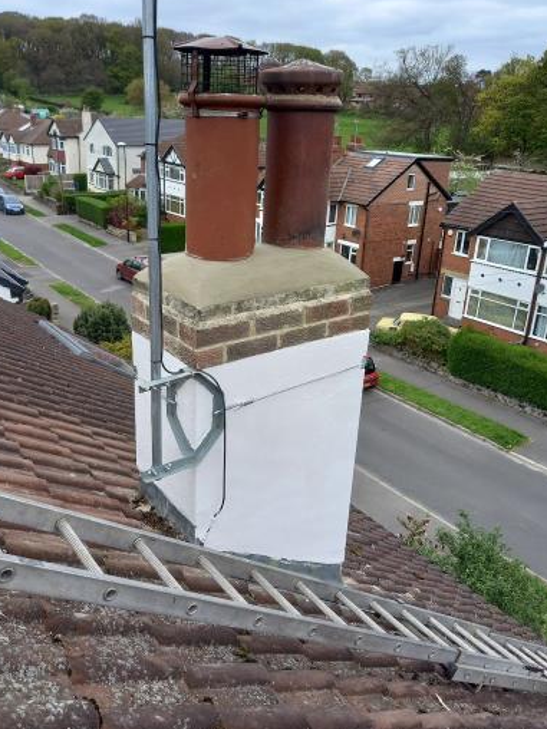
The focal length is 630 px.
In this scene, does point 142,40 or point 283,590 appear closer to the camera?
point 142,40

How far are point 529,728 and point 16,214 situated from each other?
51.7 meters

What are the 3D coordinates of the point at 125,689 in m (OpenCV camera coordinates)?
(-0.51, 1.13, 2.22)

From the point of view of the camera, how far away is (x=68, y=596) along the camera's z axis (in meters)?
2.15

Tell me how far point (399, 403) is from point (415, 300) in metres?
12.5

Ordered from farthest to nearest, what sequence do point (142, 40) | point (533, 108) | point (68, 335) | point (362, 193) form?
point (533, 108)
point (362, 193)
point (68, 335)
point (142, 40)

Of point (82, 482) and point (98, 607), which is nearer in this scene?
point (98, 607)

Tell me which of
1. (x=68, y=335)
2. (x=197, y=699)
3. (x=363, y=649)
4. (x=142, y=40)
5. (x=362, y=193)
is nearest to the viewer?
(x=197, y=699)

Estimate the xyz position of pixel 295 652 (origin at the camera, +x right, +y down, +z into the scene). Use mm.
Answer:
(108, 1456, 3267)

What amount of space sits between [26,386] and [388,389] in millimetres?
19041

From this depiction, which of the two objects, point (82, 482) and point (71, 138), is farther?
point (71, 138)

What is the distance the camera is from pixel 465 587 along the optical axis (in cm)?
843

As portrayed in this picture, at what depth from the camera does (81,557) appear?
2.40 metres

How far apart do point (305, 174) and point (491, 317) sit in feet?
86.9

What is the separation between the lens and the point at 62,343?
34.6 ft

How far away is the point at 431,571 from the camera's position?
7.92 meters

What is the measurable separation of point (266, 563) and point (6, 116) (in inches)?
3305

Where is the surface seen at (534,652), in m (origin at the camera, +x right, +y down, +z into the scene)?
(2.50, 2.75, 6.24)

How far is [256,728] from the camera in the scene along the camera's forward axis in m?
2.46

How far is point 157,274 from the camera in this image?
3138 mm

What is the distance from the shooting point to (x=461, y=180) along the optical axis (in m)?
51.1

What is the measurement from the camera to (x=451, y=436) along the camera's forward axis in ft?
69.3

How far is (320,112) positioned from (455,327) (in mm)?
28121
